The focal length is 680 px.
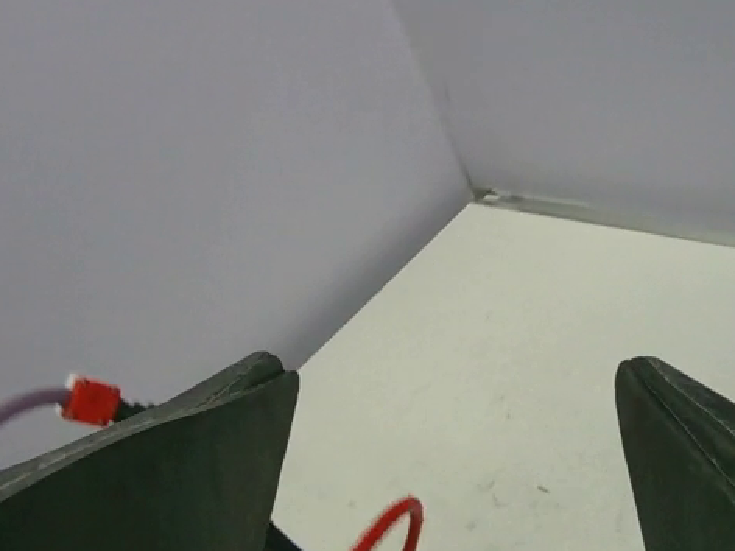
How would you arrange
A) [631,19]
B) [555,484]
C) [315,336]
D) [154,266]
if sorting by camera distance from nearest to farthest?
[555,484] → [631,19] → [154,266] → [315,336]

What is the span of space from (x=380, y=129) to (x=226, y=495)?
34.06 inches

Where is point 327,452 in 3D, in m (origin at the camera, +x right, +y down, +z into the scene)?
(-0.040, 0.191, 0.741)

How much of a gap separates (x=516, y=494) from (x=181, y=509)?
1.786 ft

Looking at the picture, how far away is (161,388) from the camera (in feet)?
2.714

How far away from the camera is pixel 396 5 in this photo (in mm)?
907

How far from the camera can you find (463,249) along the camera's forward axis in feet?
3.071

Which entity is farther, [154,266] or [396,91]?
[396,91]

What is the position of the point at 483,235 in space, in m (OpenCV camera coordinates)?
(0.164, -0.056, 0.938)

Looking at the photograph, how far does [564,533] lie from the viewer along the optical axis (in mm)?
540

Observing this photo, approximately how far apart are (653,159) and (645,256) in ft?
0.377

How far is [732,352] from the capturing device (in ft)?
1.958

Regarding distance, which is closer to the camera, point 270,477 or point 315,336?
point 270,477

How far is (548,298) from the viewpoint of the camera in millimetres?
777

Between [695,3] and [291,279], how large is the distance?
0.569 metres

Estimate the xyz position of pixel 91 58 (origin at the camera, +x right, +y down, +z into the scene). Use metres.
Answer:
(-0.270, -0.216, 0.715)

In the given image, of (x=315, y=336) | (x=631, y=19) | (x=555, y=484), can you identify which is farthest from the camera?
(x=315, y=336)

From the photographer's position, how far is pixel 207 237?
826 millimetres

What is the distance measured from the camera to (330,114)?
893mm

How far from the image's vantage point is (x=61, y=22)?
695 millimetres

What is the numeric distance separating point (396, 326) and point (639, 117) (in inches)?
15.21

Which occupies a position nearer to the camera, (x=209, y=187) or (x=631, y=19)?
(x=631, y=19)

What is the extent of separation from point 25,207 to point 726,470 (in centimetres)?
73.6
